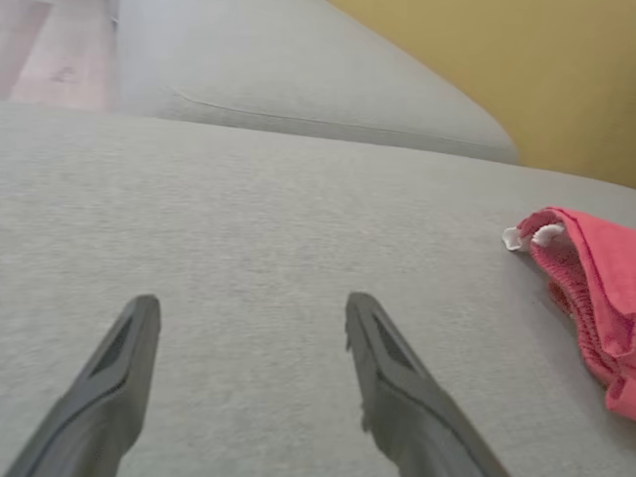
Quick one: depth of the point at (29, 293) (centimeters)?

approximately 17.4 cm

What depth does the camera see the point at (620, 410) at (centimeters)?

approximately 21.5 cm

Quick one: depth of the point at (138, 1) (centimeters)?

approximately 93.8 cm

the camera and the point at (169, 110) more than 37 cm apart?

yep

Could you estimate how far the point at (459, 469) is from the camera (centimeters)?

approximately 6.8 cm

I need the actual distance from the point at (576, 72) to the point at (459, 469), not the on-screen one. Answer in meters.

approximately 0.801 m

